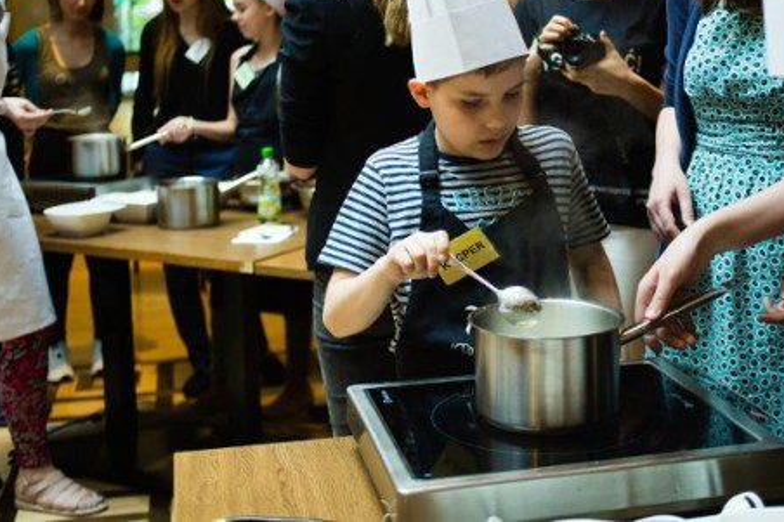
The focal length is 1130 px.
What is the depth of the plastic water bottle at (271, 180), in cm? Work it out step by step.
Edge pixels: (270, 146), (269, 222)
True span ≈ 19.5 cm
Span in the image = √((270 - 269)² + (222 - 146)²) = 76 px
Distance from the camera = focal length · true span / span in the image = 1130 · 19.5 / 76 = 289.9 cm
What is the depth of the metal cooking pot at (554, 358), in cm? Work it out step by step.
Edge pixels: (474, 366), (620, 366)
True span ≈ 12.7 cm
Span in the image = 620 - 474 = 146 px
Distance from the camera = focal length · true span / span in the image = 1130 · 12.7 / 146 = 98.3 cm
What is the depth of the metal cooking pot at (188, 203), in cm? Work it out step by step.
Edge pixels: (157, 202), (219, 202)
True span ≈ 16.0 cm
Span in the image = 219 - 157 = 62 px
Distance from the camera = focal length · true span / span in the image = 1130 · 16.0 / 62 = 291.6 cm
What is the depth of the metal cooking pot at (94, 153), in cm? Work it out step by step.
Edge pixels: (70, 156), (125, 156)
True span ≈ 15.6 cm
Span in the image = 125 - 70 = 55 px
Distance from the camera = focal length · true span / span in the image = 1130 · 15.6 / 55 = 320.5 cm
